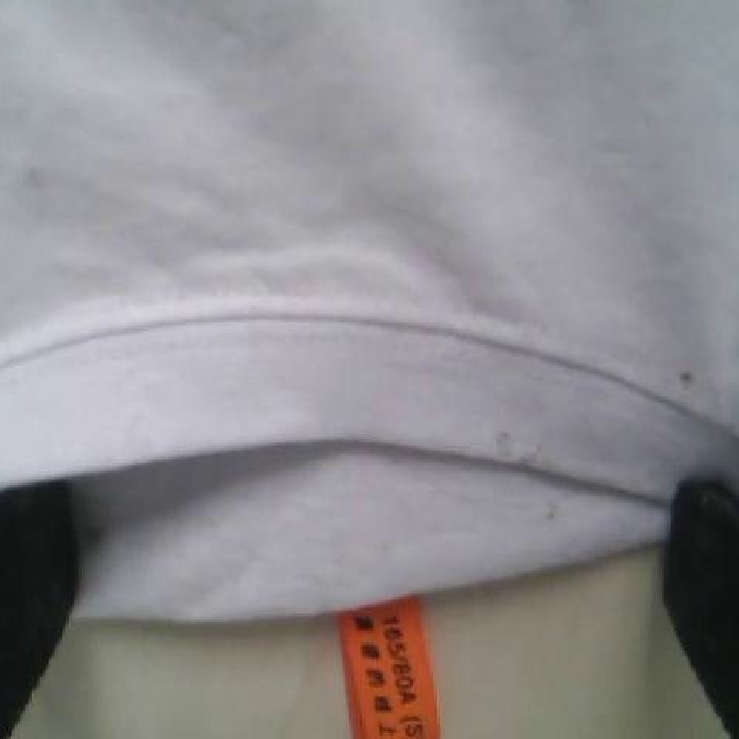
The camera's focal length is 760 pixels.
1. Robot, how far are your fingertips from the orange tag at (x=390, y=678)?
2.2cm
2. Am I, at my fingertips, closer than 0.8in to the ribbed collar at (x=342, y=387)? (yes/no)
No
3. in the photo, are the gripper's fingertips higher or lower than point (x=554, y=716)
Higher
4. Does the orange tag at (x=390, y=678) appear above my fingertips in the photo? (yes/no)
No
